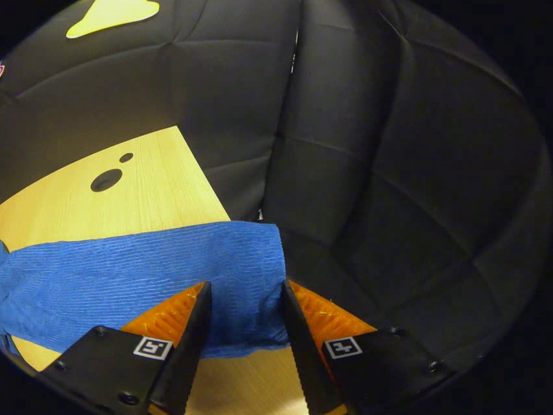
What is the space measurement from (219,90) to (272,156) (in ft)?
0.819

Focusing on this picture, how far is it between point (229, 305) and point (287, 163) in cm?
46.1

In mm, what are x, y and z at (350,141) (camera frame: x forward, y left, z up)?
(415, -167, 162)

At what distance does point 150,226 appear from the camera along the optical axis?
0.490 feet

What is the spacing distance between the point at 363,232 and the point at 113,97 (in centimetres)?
62.6

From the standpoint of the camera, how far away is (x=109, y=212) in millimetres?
157

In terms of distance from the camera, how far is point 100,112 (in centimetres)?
21.3

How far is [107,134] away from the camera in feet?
0.829

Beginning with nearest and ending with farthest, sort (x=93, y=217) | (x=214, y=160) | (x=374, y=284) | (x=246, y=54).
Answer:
(x=93, y=217) → (x=246, y=54) → (x=214, y=160) → (x=374, y=284)

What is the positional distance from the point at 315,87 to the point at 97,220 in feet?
1.516

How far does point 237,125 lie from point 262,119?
0.204ft

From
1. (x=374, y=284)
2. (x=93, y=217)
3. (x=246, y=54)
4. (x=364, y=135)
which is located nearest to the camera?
(x=93, y=217)

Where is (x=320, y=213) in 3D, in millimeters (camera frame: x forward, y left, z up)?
(570, -125, -20)

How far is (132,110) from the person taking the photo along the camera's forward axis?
252 mm

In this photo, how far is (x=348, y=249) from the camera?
1.824ft

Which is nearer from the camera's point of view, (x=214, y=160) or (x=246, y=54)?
(x=246, y=54)

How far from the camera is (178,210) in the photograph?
16.3cm

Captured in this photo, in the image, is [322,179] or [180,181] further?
[322,179]

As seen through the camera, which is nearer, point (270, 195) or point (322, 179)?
point (322, 179)

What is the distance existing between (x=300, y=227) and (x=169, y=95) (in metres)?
0.526

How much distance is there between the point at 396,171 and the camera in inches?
15.03

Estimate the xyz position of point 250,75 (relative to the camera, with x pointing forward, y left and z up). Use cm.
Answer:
(32.4, 3.9, 28.9)

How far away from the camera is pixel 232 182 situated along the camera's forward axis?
52.5 cm
